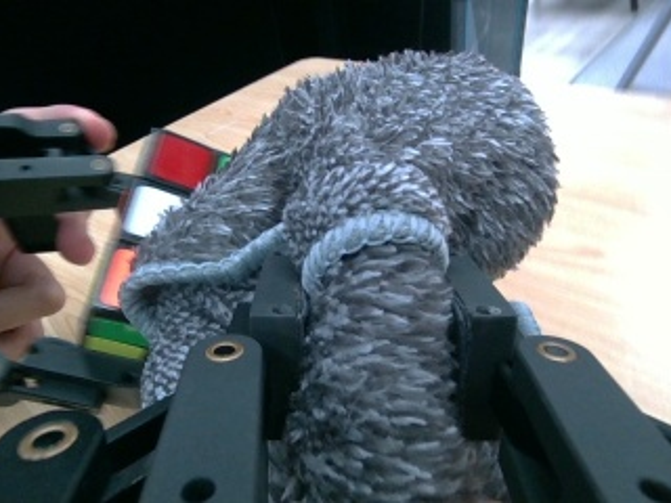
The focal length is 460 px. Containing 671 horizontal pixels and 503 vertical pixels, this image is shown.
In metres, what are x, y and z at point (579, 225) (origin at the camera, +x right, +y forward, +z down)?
(0.159, 0.299, -0.017)

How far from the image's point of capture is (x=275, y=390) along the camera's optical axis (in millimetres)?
78

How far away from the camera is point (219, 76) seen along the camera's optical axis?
1.243m

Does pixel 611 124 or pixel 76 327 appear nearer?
pixel 76 327

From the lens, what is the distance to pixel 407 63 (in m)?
0.127

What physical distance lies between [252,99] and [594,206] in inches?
16.28

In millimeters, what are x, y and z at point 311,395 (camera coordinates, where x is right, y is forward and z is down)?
(-4, 76, 24)

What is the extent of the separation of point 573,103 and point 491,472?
17.42 inches

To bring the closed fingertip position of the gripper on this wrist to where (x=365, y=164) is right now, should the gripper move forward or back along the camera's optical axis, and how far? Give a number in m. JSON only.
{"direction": "back", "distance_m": 0.022}

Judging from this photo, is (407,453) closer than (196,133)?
Yes

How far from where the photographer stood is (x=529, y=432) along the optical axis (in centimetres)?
6.8

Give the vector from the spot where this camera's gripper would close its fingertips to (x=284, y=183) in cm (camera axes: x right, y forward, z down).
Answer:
(-1.9, 0.2, -2.6)

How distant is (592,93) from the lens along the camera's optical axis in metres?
0.446

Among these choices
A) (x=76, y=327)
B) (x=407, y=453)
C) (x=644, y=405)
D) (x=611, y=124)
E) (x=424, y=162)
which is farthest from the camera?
(x=611, y=124)

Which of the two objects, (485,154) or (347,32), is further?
(347,32)

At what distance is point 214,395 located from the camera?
0.198 feet

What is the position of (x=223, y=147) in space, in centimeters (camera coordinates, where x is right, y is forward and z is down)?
(-11.6, 46.9, -10.7)

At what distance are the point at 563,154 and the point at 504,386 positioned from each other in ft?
1.143

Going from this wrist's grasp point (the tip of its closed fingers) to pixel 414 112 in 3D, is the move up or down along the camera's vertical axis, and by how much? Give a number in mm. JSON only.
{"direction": "up", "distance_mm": 41}

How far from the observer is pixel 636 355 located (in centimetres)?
22.1

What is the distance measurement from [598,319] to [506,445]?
0.203 metres

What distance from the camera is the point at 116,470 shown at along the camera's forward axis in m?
0.063

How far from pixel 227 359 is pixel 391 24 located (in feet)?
5.292

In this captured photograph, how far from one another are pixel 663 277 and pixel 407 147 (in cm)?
23.3

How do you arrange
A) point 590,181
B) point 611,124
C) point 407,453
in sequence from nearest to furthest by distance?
point 407,453 → point 590,181 → point 611,124

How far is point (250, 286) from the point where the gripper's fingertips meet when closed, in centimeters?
2.8

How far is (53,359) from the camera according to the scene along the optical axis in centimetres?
12.8
